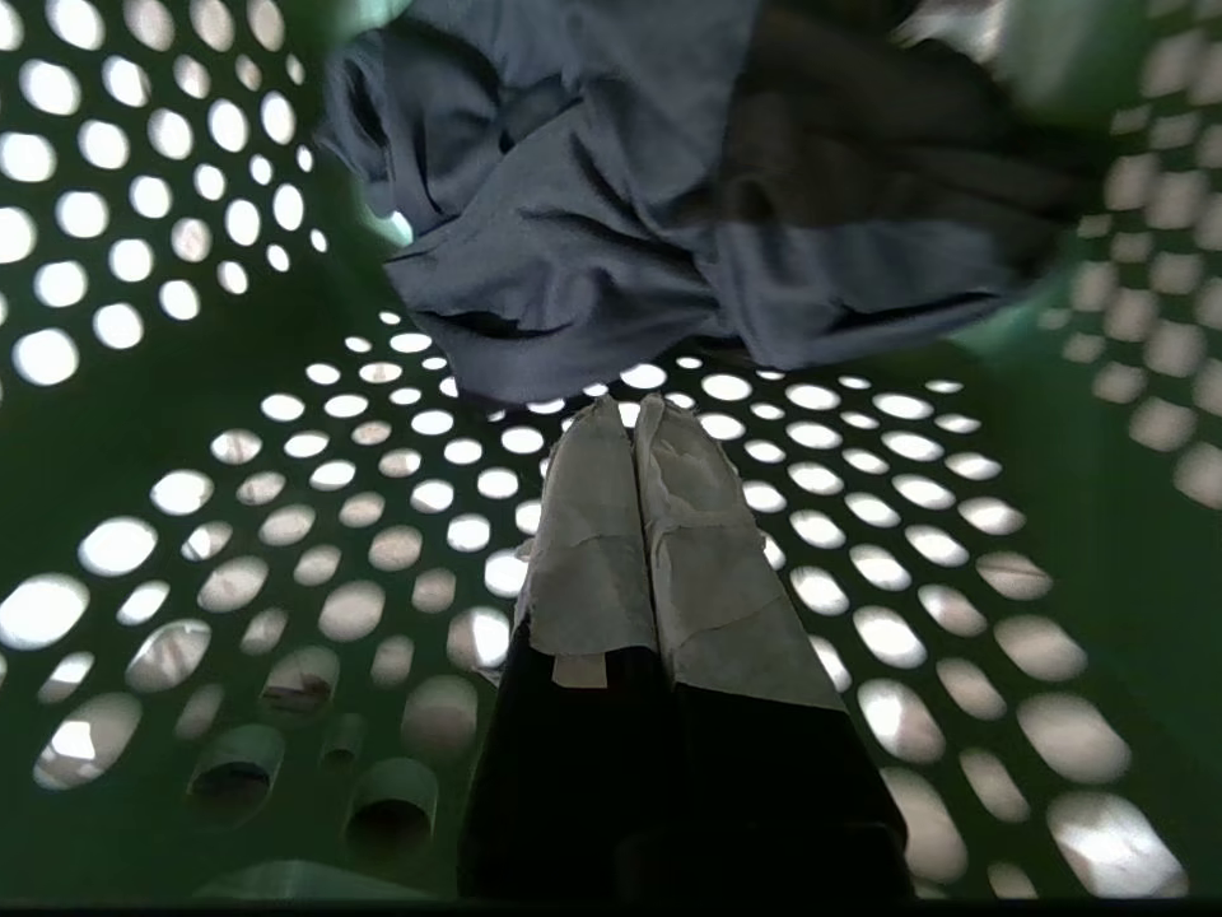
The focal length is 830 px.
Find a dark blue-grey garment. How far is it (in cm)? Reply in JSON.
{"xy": [675, 170], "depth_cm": 26.6}
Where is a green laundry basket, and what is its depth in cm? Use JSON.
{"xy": [143, 513], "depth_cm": 25.8}
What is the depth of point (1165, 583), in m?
0.209
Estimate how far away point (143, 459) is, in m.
0.271
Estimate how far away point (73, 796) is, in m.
0.183
